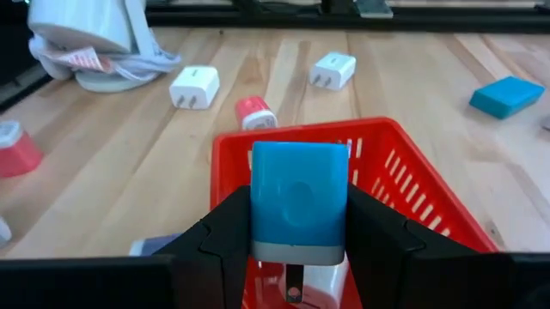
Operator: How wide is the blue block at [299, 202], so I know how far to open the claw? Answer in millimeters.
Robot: 30 millimeters
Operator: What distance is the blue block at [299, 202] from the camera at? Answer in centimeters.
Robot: 8.8 centimeters
